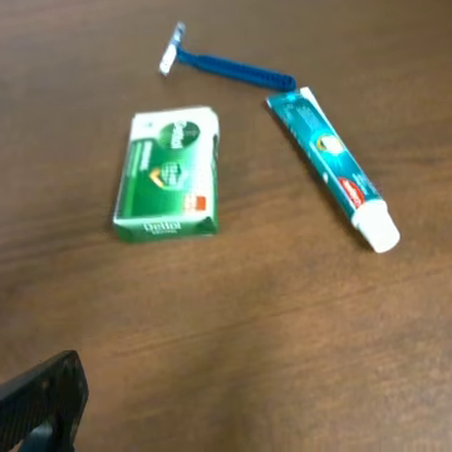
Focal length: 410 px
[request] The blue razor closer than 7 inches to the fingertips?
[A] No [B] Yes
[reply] A
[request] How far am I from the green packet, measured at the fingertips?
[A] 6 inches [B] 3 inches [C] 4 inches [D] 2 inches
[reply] A
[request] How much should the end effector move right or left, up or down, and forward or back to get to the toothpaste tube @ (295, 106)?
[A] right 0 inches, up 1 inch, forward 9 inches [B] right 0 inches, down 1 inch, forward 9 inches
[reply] A
